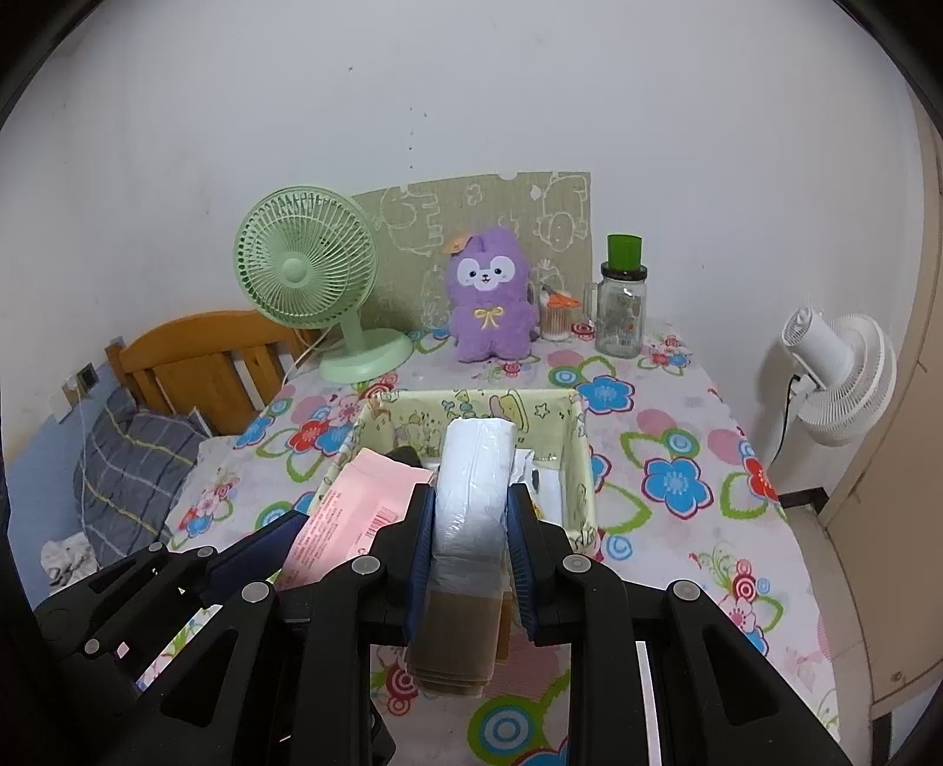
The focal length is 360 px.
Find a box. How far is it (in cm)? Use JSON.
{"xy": [548, 416], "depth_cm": 32.4}
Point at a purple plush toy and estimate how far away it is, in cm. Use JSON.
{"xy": [493, 320], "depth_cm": 53.4}
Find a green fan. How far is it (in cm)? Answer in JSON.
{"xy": [306, 246], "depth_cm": 40.3}
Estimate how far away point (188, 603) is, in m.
0.08
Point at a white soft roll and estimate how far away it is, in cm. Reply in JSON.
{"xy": [470, 538], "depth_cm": 10.7}
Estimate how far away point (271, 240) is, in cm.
39.6
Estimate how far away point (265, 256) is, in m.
0.41
